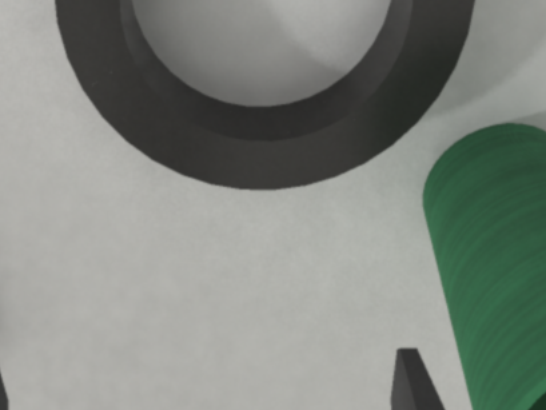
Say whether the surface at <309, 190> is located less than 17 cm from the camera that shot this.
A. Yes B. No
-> B
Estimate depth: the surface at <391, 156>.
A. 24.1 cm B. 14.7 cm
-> A
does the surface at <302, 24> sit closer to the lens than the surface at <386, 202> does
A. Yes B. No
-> A
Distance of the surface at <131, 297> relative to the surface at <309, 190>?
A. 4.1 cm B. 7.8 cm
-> B
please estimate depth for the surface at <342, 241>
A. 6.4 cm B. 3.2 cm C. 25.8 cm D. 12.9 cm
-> C
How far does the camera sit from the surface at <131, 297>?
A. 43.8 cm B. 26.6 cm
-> B
